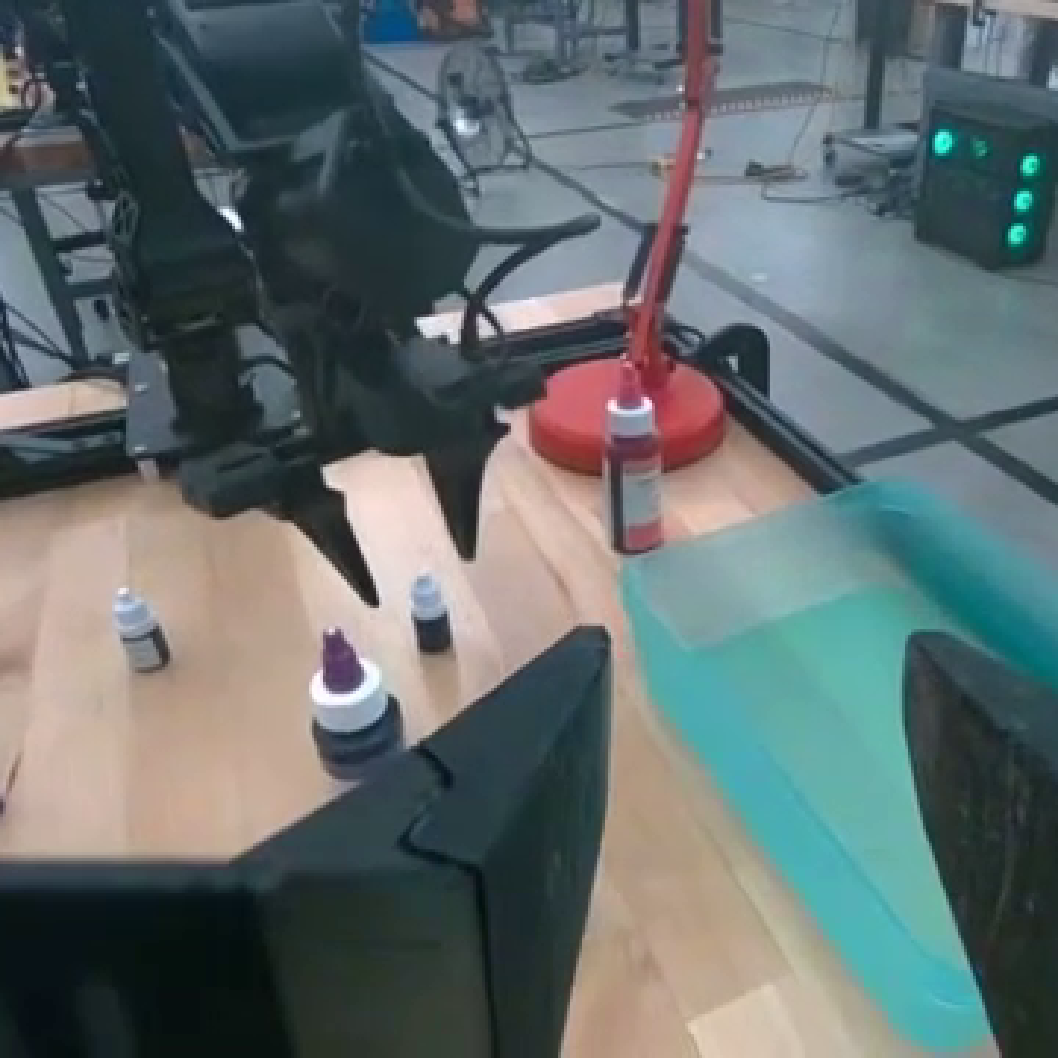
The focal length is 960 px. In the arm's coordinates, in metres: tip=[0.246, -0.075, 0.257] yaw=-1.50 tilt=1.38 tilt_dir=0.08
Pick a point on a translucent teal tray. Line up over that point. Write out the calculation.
Translucent teal tray: at (830, 683)
Where the gripper would land: below the picture
Error right in the picture ≈ 0.063 m
Error up in the picture ≈ 0.300 m
Picture right, in the arm's axes = (cos(yaw), sin(yaw)) = (cos(-1.50), sin(-1.50)) = (0.071, -0.997)
Picture up, in the arm's axes = (-sin(yaw), cos(yaw)) = (0.997, 0.071)
Move = error right × picture right + error up × picture up = 0.063 × (0.071, -0.997) + 0.300 × (0.997, 0.071) = (0.304, -0.042) m
Goal = tip + move = (0.246, -0.075) + (0.304, -0.042) = (0.550, -0.117) m
Distance to move = √(0.304² + (-0.042)²) = 0.307 m
Lined up before the move (within 0.02 m)? 0.307 ≥ 0.02, so no
